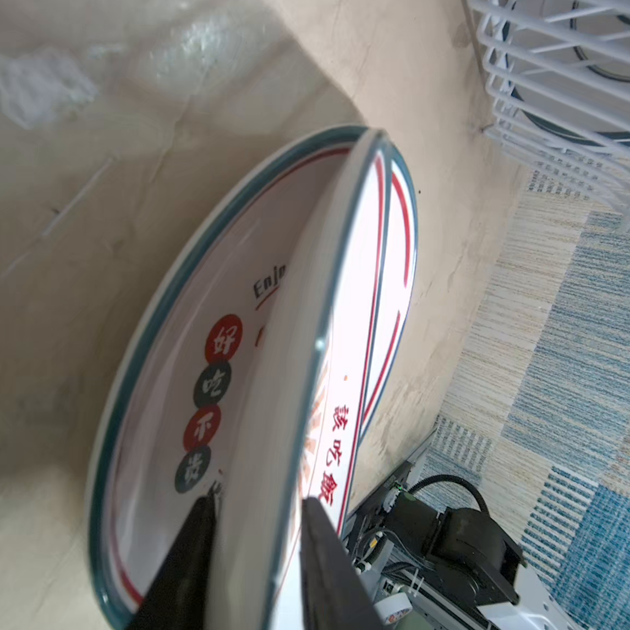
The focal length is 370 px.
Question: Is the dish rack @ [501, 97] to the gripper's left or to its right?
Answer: Easy: right.

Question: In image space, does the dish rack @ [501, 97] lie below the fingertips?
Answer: No.

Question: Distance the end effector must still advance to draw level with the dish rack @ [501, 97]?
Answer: About 22.9 centimeters, forward only.

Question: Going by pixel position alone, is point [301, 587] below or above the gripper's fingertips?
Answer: Point [301, 587] appears below the gripper's fingertips in the image.

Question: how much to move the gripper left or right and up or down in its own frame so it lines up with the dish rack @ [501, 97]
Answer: You'd move 16.6 centimeters to the right and 9.6 centimeters up.

